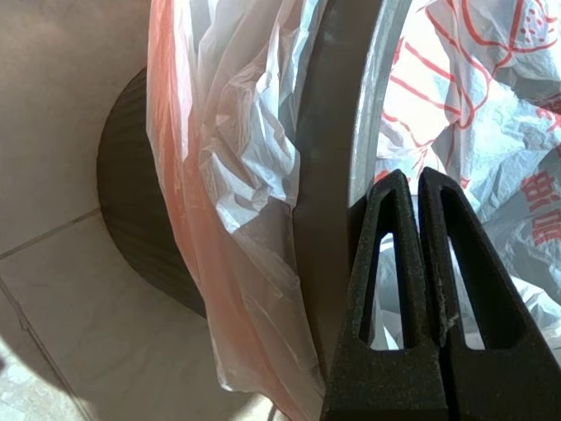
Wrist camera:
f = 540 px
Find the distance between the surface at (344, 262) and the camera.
4.3 inches
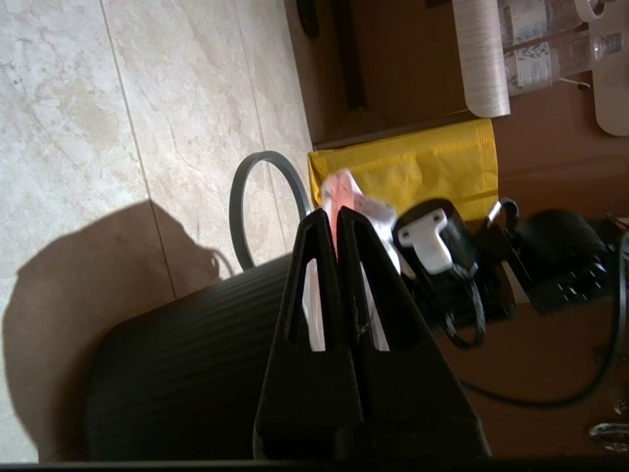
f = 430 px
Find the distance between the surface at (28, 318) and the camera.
14.0 inches
